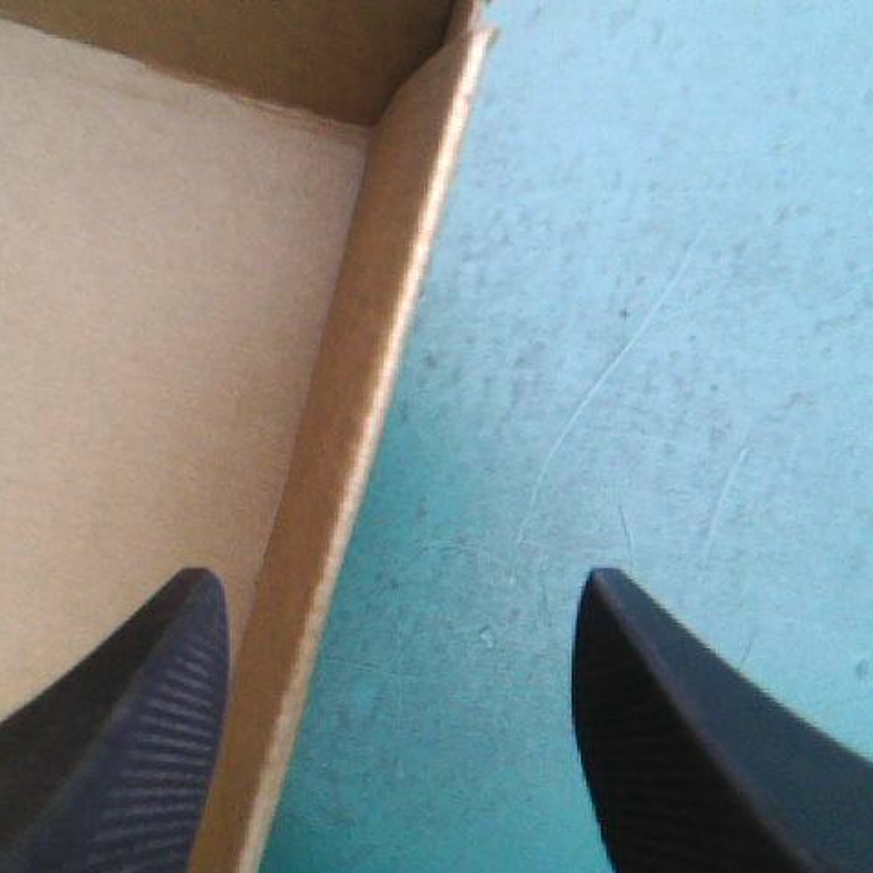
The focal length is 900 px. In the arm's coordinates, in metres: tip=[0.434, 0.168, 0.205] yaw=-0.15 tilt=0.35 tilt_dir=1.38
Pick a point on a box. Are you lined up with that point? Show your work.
Box: at (119, 238)
Spot straight below the gripper: (382, 512)
Gap right in the image ≈ -0.067 m
Gap up in the image ≈ 0.067 m
Image right, in the arm's axes = (cos(yaw), sin(yaw)) = (cos(-0.15), sin(-0.15)) = (0.989, -0.149)
Image up, in the arm's axes = (-sin(yaw), cos(yaw)) = (0.149, 0.989)
Move = gap right × image right + gap up × image up = -0.067 × (0.989, -0.149) + 0.067 × (0.149, 0.989) = (-0.056, 0.076) m
Goal = tip + move = (0.434, 0.168) + (-0.056, 0.076) = (0.378, 0.244) m
Length of the move = √((-0.056)² + 0.076²) = 0.094 m
Lined up (within 0.02 m)? 0.094 ≥ 0.02, so no
